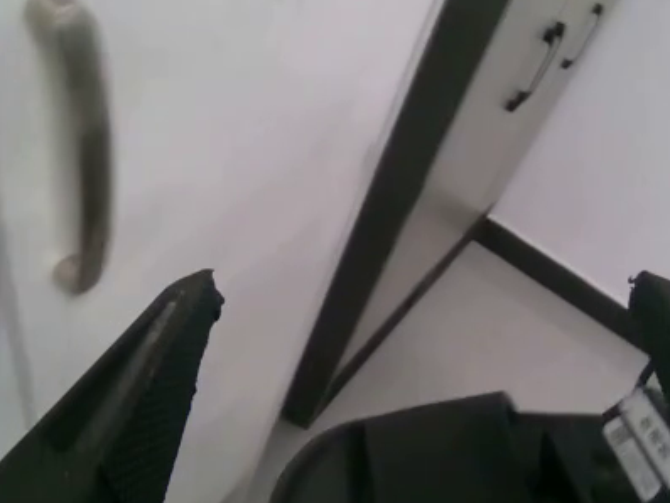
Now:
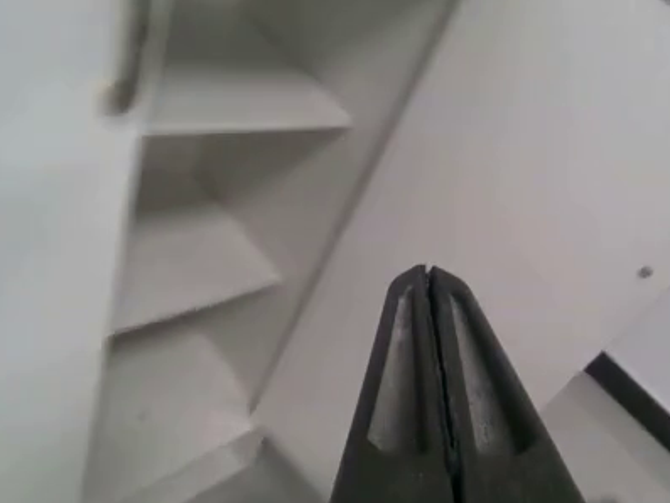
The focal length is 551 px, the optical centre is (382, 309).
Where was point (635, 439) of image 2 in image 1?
[620, 356]
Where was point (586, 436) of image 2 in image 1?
[574, 367]
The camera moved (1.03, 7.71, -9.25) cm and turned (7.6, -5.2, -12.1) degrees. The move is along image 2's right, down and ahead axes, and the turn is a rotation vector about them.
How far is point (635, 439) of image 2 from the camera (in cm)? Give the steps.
Match in image 1: (620, 356)
Lens distortion: small
With the camera's turn undone = (620, 356) rotated by (-7.6, 5.2, 12.1) degrees = (665, 493)
Parallax in y = 493 - 439 = 54 px
Pixels from centre = 493 - 309 = 184 px
Depth = (focal length * move down - pixels from centre * move ahead) / parallax = (551 * 7.71 - 184 * (-9.25)) / 54 = (4248.21 - (-1702)) / 54 = 5950.21 / 54 = 110.2 cm
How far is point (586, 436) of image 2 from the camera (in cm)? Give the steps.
Match in image 1: (574, 367)
Lens distortion: small
With the camera's turn undone = (574, 367) rotated by (-7.6, 5.2, 12.1) degrees = (612, 493)
Parallax in y = 493 - 436 = 57 px
Pixels from centre = 493 - 309 = 184 px
Depth = (focal length * move down - pixels from centre * move ahead) / parallax = (551 * 7.71 - 184 * (-9.25)) / 57 = (4248.21 - (-1702)) / 57 = 5950.21 / 57 = 104.4 cm
